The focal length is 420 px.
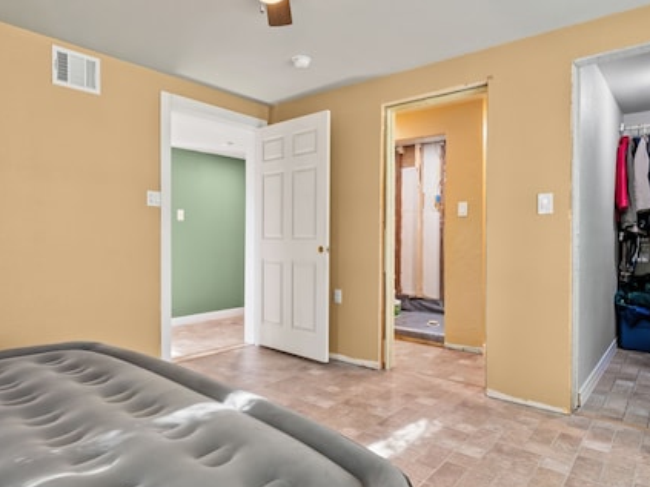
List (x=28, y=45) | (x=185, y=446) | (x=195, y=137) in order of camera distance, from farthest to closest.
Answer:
1. (x=195, y=137)
2. (x=28, y=45)
3. (x=185, y=446)

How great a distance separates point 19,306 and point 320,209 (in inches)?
86.0

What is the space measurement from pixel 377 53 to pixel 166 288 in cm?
234

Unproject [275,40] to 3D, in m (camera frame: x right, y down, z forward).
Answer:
(-0.32, -1.30, 2.68)

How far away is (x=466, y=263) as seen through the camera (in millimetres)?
3934

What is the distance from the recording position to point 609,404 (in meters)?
2.68

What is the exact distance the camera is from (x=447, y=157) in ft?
13.2

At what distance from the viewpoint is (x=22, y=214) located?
8.41 ft

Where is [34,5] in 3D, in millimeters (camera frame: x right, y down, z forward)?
(-1602, -1311, 2270)

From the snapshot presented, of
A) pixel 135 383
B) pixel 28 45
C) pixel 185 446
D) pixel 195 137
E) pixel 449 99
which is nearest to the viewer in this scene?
pixel 185 446

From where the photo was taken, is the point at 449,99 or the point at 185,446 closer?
the point at 185,446

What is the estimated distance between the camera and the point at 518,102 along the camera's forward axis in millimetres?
2709

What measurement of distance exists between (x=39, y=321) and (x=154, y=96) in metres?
1.80

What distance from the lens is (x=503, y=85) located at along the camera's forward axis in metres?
2.76

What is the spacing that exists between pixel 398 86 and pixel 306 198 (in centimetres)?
116

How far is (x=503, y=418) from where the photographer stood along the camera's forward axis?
248cm

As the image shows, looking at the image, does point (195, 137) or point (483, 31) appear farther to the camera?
point (195, 137)

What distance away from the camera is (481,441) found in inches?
86.3

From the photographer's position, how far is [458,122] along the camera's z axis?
398 cm

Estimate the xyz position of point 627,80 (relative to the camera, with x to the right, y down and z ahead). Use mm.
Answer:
(2398, -1292, 3374)

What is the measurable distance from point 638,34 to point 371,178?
185cm

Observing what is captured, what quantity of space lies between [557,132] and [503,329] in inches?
50.2

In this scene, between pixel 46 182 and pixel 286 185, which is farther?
pixel 286 185
